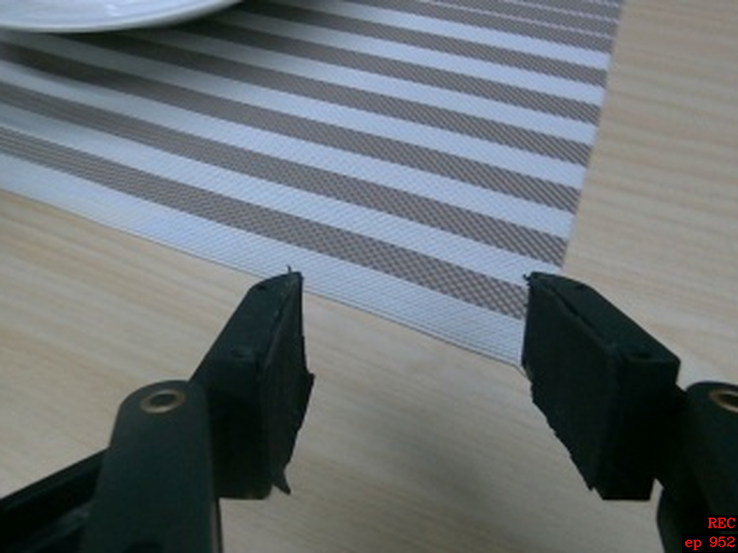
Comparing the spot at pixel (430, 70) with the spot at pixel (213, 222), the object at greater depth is the spot at pixel (430, 70).
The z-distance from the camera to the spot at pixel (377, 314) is 154 mm.
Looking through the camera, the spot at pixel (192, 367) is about 148 mm away.
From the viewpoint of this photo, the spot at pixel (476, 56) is 214 mm away.
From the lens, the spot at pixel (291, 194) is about 179 mm away.
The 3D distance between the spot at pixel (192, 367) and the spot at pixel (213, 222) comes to 53 mm.
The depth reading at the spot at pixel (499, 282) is 158 mm.
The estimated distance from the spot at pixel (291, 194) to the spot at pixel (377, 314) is 56 mm.
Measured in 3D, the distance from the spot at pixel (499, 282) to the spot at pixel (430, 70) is 104 mm.
